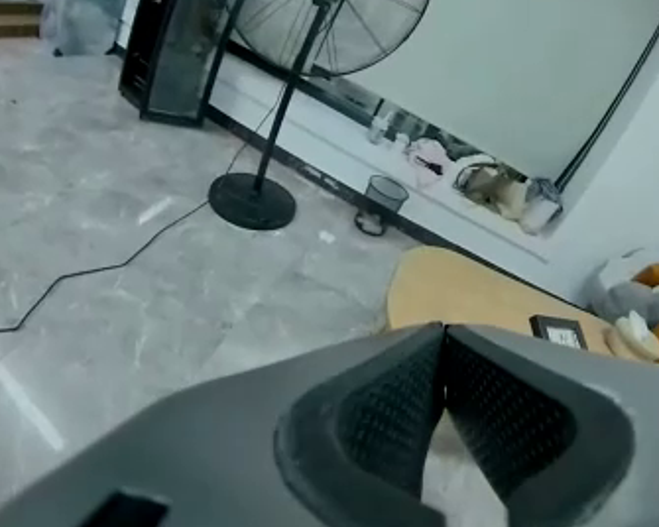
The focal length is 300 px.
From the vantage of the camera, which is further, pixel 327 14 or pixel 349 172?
pixel 349 172

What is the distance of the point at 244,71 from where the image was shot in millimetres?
1578

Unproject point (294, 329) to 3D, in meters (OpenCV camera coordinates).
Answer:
(-0.115, 0.210, 1.012)

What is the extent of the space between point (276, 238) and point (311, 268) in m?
0.197

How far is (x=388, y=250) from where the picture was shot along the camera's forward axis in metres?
1.493

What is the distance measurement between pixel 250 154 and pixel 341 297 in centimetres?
102.9

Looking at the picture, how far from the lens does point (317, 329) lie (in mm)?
1039

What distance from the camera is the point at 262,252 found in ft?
3.956

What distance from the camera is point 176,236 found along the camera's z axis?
1101 mm

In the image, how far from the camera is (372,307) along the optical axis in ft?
3.884

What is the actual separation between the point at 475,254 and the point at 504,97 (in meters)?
0.922

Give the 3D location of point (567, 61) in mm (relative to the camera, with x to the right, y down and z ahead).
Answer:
(1197, -1034, 965)

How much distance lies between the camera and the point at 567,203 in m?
1.251

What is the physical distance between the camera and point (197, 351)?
0.855m

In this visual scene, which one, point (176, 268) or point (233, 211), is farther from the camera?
point (233, 211)

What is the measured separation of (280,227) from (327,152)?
0.532m

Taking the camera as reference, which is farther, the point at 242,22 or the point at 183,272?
the point at 242,22

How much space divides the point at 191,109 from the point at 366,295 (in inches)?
55.62

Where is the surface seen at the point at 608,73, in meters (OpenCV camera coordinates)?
(1.449, -0.976, 0.888)

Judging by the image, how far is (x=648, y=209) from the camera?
3.245ft

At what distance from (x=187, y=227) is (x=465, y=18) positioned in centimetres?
162.4
